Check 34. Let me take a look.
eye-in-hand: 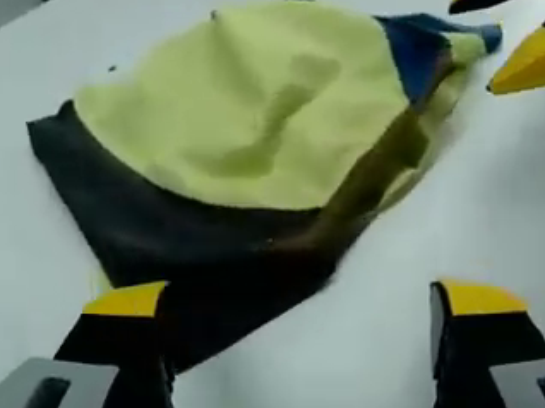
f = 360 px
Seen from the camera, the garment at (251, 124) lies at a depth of 8 inches.
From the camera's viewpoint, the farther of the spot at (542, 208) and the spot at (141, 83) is the spot at (141, 83).
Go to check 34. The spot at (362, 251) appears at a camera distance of 7 inches.
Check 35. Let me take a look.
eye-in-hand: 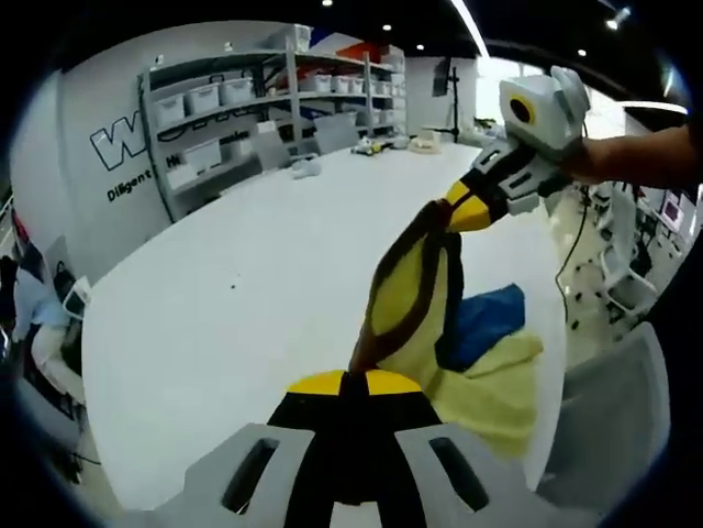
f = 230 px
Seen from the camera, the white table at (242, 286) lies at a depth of 16 inches.
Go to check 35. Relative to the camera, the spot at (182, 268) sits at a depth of 19 inches.
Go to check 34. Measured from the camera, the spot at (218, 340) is 6 inches away.
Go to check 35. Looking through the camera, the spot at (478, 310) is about 13 inches away.
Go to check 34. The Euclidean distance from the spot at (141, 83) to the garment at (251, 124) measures 4 inches.
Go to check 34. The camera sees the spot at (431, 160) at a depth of 8 inches.
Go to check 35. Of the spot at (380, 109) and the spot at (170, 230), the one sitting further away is the spot at (380, 109).
